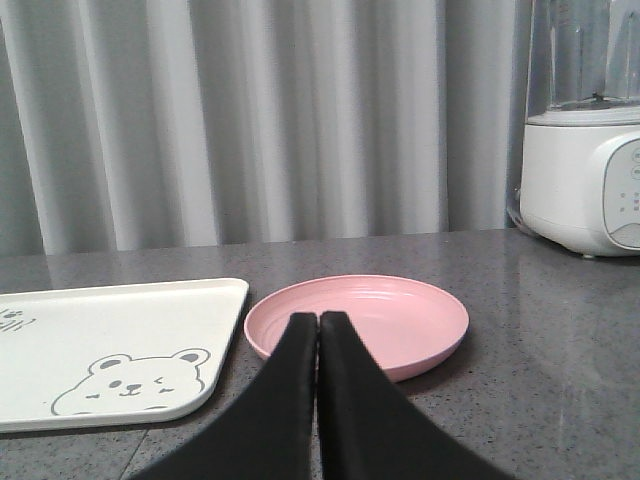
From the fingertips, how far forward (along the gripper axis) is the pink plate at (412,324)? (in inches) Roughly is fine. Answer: Looks like 12 inches.
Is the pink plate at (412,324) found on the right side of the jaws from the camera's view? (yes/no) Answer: yes
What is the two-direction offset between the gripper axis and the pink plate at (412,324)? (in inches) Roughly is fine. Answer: Go 3 inches to the right and 7 inches down.
